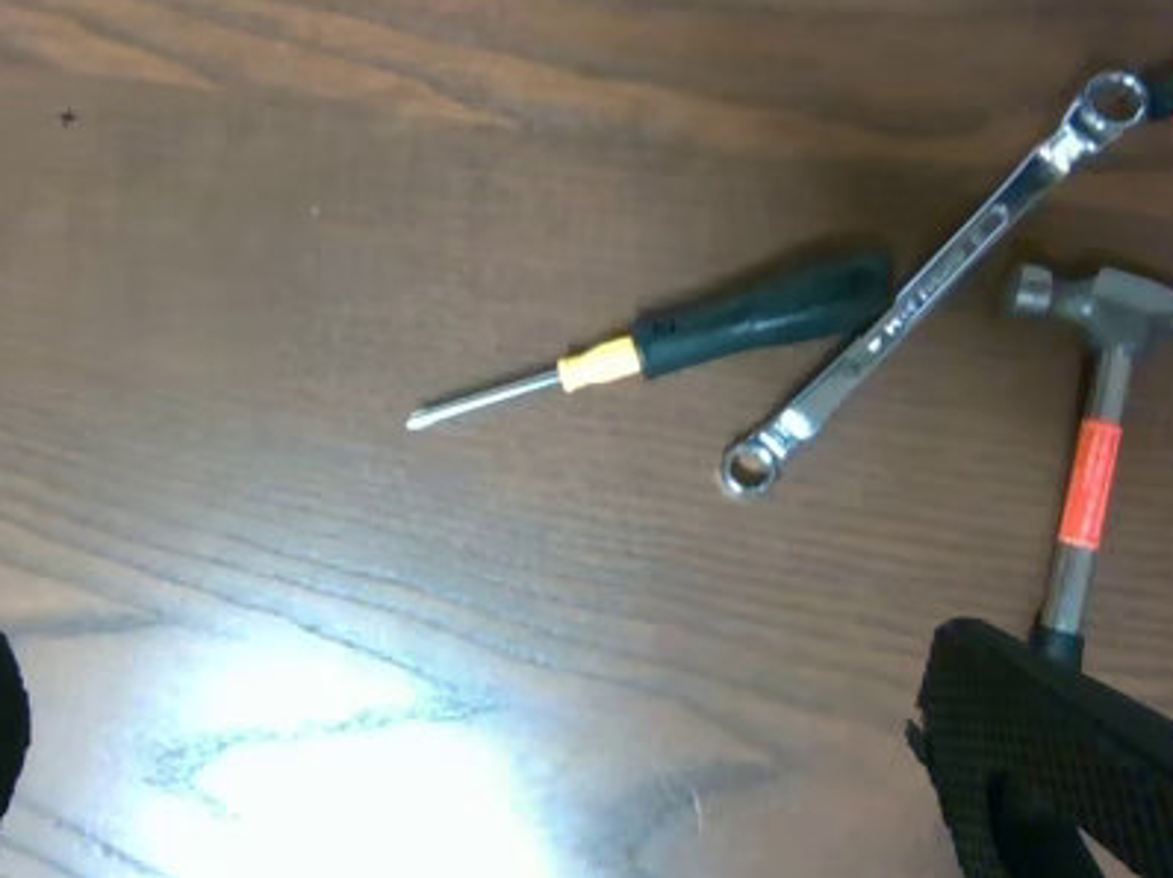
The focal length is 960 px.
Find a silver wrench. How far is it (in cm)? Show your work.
Pixel: (1106, 107)
Edge pixels: (726, 490), (1139, 78)
Span in the image = √((1139 - 726)² + (490 - 78)²) = 583 px
True span ≈ 16.8 cm
Distance = focal length · true span / span in the image = 960 · 16.8 / 583 = 27.7 cm
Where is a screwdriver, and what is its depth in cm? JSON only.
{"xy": [820, 299], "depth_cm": 27.6}
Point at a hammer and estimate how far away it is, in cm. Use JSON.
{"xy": [1115, 304], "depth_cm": 26.7}
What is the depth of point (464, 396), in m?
0.30
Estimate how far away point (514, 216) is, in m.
0.31
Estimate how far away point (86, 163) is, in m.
0.34
